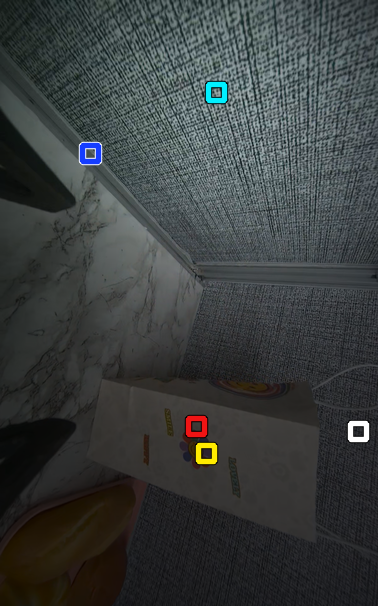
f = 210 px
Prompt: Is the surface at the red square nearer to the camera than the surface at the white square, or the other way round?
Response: the surface at the red square

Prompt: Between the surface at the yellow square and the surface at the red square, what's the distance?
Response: about 3.1 cm

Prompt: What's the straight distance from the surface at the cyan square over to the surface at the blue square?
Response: about 18.1 cm

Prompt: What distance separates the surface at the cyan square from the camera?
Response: about 22.5 cm

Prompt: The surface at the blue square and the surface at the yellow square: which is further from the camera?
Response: the surface at the blue square

